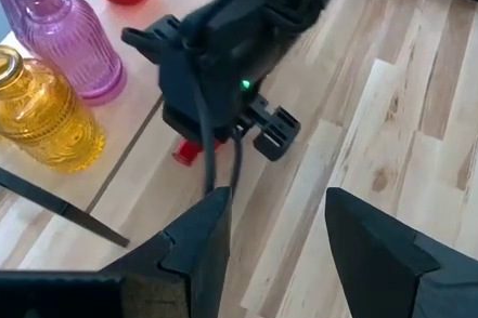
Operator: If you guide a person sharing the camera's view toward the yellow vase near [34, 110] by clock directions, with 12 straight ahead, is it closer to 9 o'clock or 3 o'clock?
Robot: 9 o'clock.
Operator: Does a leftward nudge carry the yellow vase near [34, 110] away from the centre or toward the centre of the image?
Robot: Away from the centre.
